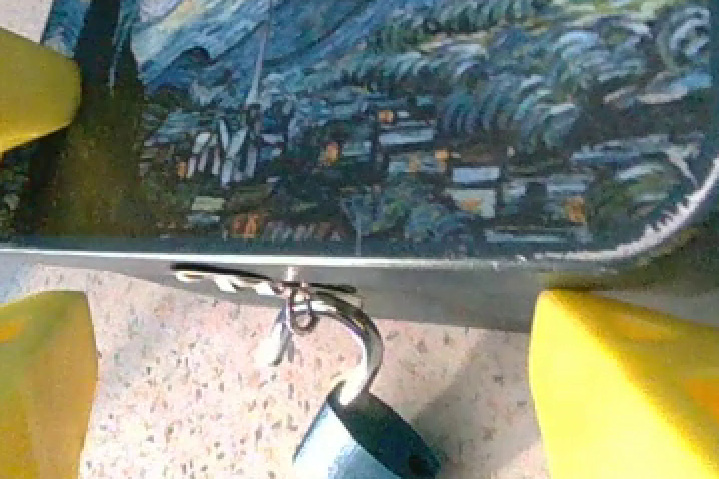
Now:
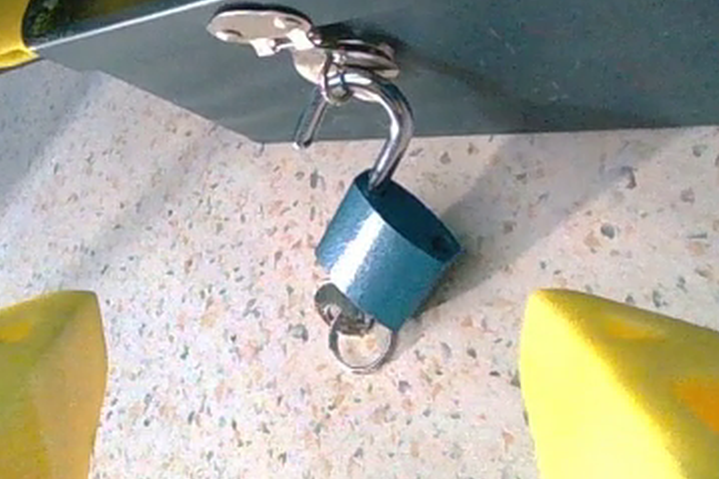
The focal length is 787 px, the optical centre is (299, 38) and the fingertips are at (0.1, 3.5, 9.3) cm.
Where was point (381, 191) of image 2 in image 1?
[356, 414]
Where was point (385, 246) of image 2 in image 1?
[363, 470]
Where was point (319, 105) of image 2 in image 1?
[284, 338]
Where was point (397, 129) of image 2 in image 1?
[367, 358]
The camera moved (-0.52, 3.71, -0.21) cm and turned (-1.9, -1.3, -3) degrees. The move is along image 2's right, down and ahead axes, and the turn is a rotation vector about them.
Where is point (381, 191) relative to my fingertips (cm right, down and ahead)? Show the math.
Same point in image 1: (356, 414)
Lens distortion: small
Without the rotation = (356, 414) rotated by (1.9, 1.3, 3) degrees = (354, 386)
Shift in y = 386 - 191 = 195 px
Pixels from centre = 386 - 38 = 348 px
Depth = (focal length × move down - pixels from centre × move ahead) / shift = (787 × 3.71 - 348 × (-0.21)) / 195 = (2919.77 - (-73.08)) / 195 = 2992.85 / 195 = 15.3 cm
Right of the camera = (x - centre x) × depth / focal length = (381 - 299) × 15.3 / 787 = 1.6 cm
Down from the camera = (y - centre y) × depth / focal length = (191 - 38) × 15.3 / 787 = 3.0 cm
From the fingertips = (right, down, depth) - fingertips = (1.6, 3.0, 15.3) - (0.1, 3.5, 9.3) = (1.5, -0.5, 6.0) cm
Between the fingers? no
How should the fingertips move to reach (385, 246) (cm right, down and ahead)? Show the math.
Same point in image 1: (363, 470)
Lens distortion: small
Without the rotation = (363, 470) rotated by (1.9, 1.3, 3) degrees = (358, 441)
Shift in y = 441 - 246 = 195 px
Pixels from centre = 441 - 38 = 403 px
Depth = (focal length × move down - pixels from centre × move ahead) / shift = (787 × 3.71 - 403 × (-0.21)) / 195 = (2919.77 - (-84.63)) / 195 = 3004.4 / 195 = 15.4 cm
Right of the camera = (x - centre x) × depth / focal length = (385 - 299) × 15.4 / 787 = 1.7 cm
Down from the camera = (y - centre y) × depth / focal length = (246 - 38) × 15.4 / 787 = 4.1 cm
From the fingertips = (right, down, depth) - fingertips = (1.7, 4.1, 15.4) - (0.1, 3.5, 9.3) = (1.6, 0.6, 6.1) cm
Between the fingers? no
